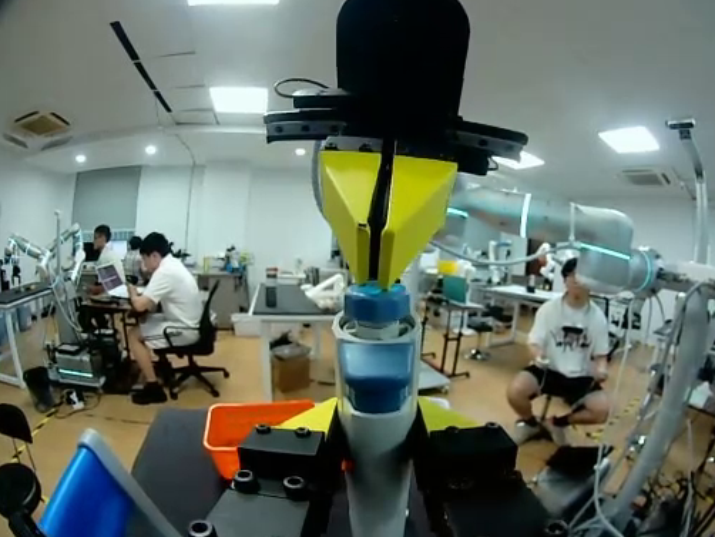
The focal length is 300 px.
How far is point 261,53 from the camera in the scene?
1.833 m

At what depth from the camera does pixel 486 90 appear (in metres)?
2.248

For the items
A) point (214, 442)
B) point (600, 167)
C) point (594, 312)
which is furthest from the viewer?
point (600, 167)

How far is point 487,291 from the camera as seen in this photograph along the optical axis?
3.479 metres

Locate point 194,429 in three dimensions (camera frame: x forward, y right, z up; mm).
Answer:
(550, -382, -361)

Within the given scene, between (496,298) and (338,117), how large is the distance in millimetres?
4247

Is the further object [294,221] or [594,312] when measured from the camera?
[294,221]

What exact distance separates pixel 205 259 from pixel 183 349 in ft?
6.169

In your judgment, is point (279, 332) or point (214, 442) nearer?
point (214, 442)

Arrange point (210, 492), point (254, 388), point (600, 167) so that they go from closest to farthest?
point (210, 492)
point (254, 388)
point (600, 167)

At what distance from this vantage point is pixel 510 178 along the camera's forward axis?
4.922 meters

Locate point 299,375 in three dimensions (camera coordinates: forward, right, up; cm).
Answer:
(232.3, -47.6, -86.2)

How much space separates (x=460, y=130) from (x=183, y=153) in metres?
5.011

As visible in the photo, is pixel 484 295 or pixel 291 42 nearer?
pixel 291 42

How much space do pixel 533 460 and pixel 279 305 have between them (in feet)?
6.270

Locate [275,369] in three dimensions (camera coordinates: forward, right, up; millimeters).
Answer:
(2280, -667, -805)

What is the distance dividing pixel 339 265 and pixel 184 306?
12.345ft

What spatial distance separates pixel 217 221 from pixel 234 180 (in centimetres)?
73.4

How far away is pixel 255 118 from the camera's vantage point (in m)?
3.190

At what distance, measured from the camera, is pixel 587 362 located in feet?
4.477

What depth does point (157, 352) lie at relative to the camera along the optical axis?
1806mm

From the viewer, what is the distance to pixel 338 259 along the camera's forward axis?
5.625 m

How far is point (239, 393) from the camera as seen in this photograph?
2102 millimetres
